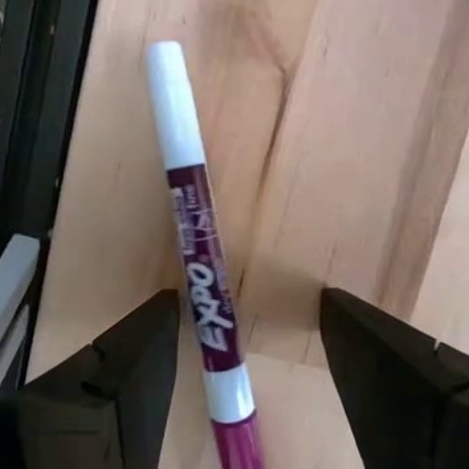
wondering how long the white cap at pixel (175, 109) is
I'd put the white cap at pixel (175, 109) at 2.6 cm.
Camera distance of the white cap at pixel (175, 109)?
Depth: 9.0 cm.
